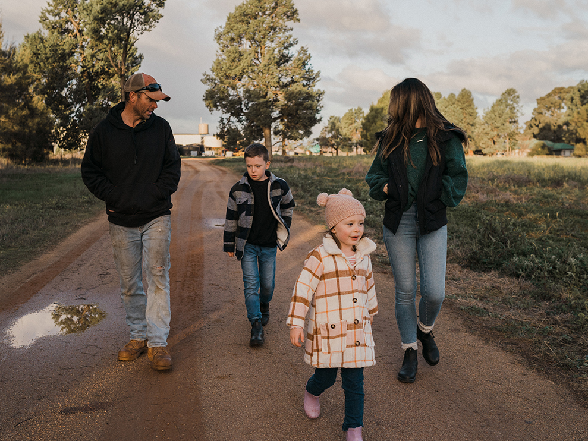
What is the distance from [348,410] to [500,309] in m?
3.36

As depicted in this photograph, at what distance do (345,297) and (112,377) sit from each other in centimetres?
212

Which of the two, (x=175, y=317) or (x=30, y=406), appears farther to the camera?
(x=175, y=317)

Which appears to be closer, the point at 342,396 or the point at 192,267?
the point at 342,396

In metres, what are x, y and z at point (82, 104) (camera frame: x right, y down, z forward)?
(-17.32, -9.48, 35.75)

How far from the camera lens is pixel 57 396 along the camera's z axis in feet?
10.5

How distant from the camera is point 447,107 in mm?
67069

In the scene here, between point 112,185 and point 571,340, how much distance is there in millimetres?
4522

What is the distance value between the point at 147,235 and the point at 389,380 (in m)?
2.36

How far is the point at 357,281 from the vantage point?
8.98ft

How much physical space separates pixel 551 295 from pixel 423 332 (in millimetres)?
2752

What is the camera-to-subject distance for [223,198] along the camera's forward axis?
1499 centimetres

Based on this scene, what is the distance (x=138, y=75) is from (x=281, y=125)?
33925 mm

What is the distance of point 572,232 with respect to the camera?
8.62 meters

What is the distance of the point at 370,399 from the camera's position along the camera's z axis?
10.8 ft

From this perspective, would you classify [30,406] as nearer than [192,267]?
Yes

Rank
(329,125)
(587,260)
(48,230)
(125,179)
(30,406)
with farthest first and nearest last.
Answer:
1. (329,125)
2. (48,230)
3. (587,260)
4. (125,179)
5. (30,406)

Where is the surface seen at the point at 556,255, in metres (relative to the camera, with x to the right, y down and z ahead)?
(4.03, 0.54, 6.90)

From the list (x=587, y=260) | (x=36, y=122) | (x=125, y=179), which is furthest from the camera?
(x=36, y=122)

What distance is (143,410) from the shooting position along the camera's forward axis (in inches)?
120

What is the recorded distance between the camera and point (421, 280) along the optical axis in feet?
11.8

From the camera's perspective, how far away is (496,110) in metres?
75.9

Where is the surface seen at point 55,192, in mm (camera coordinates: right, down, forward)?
(-8730, -1011, 15879)
